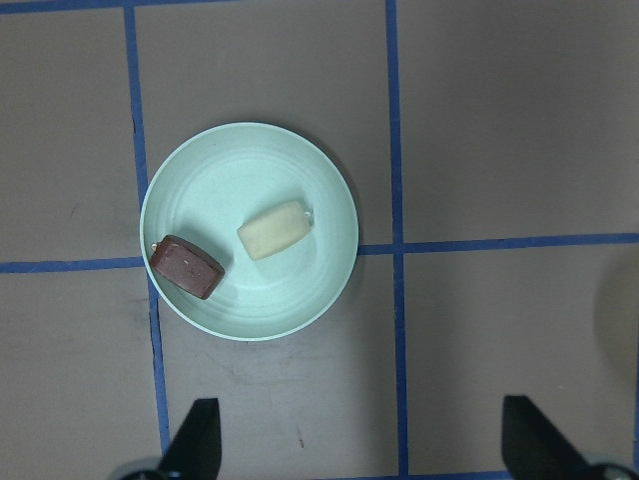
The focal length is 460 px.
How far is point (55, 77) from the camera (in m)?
0.434
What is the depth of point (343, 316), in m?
0.459
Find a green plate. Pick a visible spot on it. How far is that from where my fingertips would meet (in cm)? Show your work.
Where the fingertips would meet: pixel (357, 407), depth ≈ 16.0 cm
Green plate: pixel (236, 170), depth ≈ 44.0 cm
Forward = object depth - fingertip depth = 44.0 - 16.0 = 28.0 cm
Right of the fingertips ≈ -9.5 cm
Down from the fingertips ≈ -12.4 cm
Straight-line distance = sqrt(forward^2 + right^2 + down^2) = sqrt(28.0^2 + (-9.5)^2 + (-12.4)^2) = 32.1 cm
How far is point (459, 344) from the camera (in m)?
0.462
